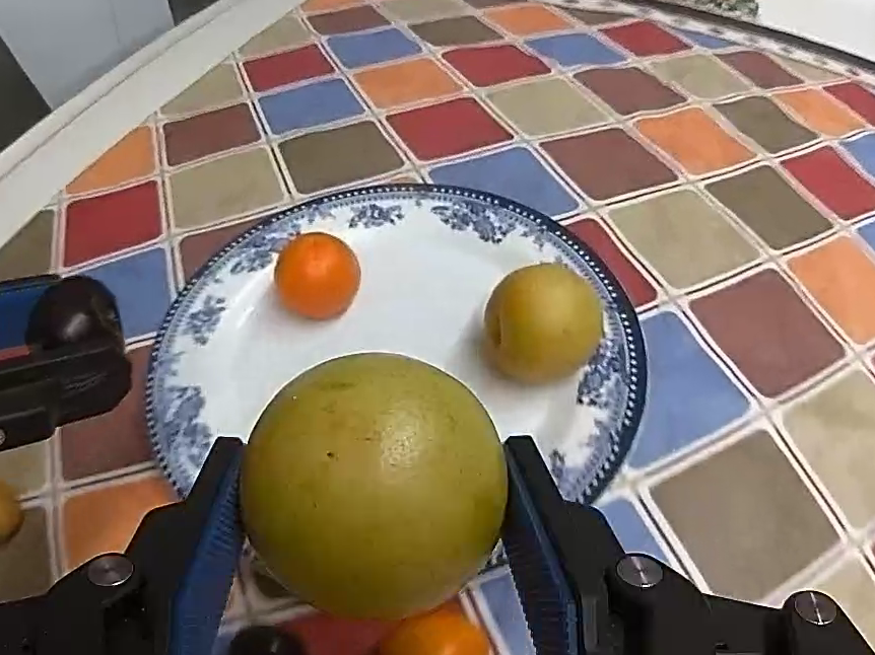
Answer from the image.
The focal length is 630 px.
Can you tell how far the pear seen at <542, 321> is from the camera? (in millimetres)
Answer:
Approximately 231 mm.
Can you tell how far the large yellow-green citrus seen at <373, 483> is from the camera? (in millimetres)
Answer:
Approximately 84 mm.
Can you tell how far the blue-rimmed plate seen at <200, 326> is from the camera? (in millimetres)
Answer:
Approximately 289 mm.
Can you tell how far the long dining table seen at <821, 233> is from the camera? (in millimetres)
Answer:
Approximately 307 mm.
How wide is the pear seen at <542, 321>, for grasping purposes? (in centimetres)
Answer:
Approximately 4.9 cm.
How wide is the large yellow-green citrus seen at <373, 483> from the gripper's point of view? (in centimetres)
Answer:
Approximately 4.2 cm.
